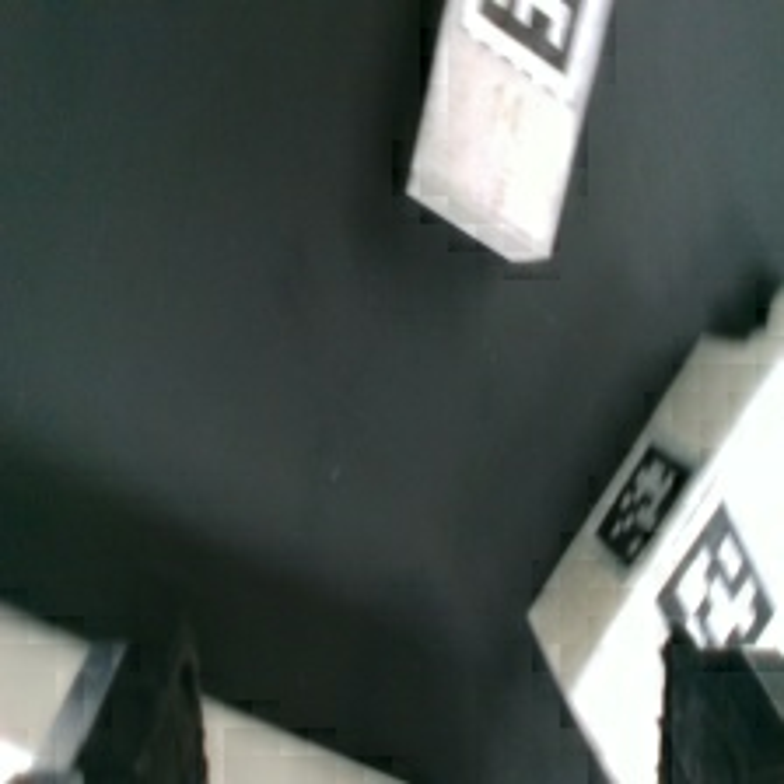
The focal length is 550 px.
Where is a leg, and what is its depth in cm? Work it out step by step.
Pixel: (491, 134)
Edge pixels: (425, 97), (578, 135)
Apparent size = √((578 - 425)² + (135 - 97)²) = 158 px
True size ≈ 3.2 cm
Depth = focal length · true size / apparent size = 550 · 3.2 / 158 = 11.1 cm
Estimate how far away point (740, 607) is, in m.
0.121
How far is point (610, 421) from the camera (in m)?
0.148
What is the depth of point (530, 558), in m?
0.150
